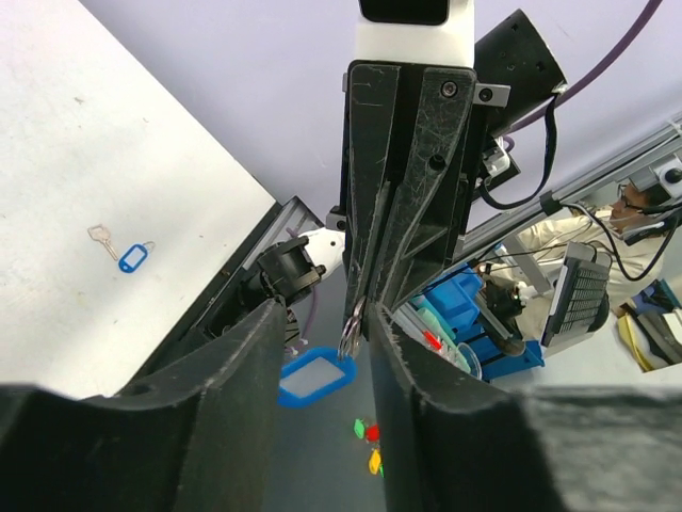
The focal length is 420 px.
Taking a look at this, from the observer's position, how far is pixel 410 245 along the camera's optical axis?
0.641ft

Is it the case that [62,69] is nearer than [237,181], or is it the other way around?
[62,69]

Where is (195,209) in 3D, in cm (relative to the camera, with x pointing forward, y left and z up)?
(66.6, 22.8, 8.1)

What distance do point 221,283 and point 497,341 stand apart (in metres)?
1.30

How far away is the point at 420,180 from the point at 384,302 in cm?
5.5

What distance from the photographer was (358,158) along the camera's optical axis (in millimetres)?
188

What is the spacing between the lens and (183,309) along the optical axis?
0.56m

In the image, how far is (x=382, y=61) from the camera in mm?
194

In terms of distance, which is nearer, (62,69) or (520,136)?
(62,69)

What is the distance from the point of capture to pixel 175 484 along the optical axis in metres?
0.06

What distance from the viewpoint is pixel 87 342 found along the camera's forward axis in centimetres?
45.6

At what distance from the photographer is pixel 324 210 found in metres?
0.88

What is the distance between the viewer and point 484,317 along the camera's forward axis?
144.4cm

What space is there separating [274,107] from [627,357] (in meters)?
2.45

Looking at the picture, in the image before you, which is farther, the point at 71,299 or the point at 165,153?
the point at 165,153

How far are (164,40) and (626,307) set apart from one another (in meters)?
2.82

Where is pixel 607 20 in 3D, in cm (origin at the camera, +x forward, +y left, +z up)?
(58.2, -37.8, 33.7)
